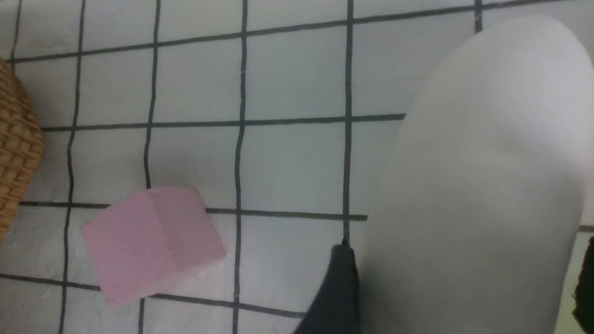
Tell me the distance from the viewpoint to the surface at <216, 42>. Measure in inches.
7.9 in.
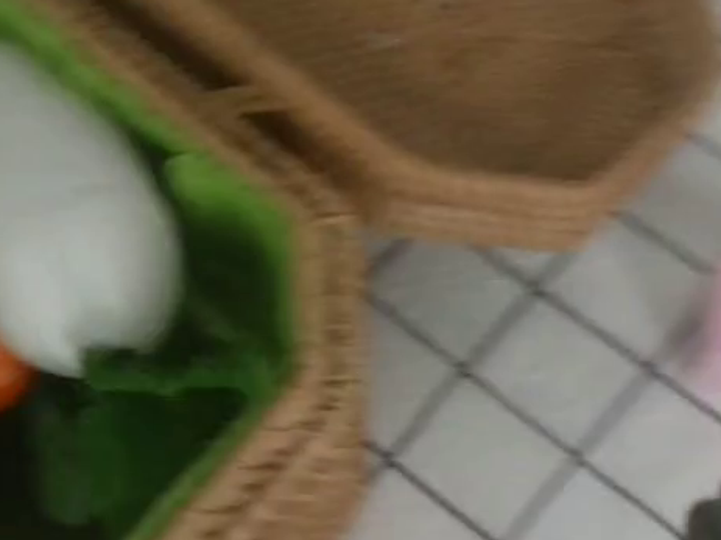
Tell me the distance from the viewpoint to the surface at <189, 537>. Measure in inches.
12.8 in.
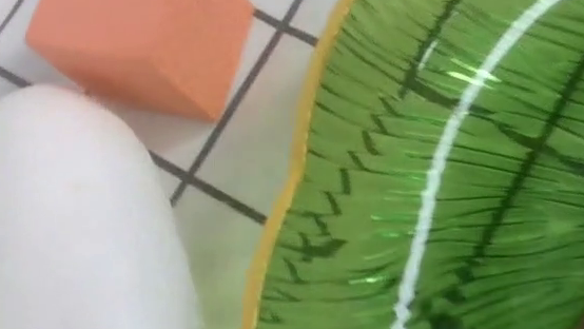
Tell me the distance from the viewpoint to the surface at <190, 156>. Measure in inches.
10.4 in.
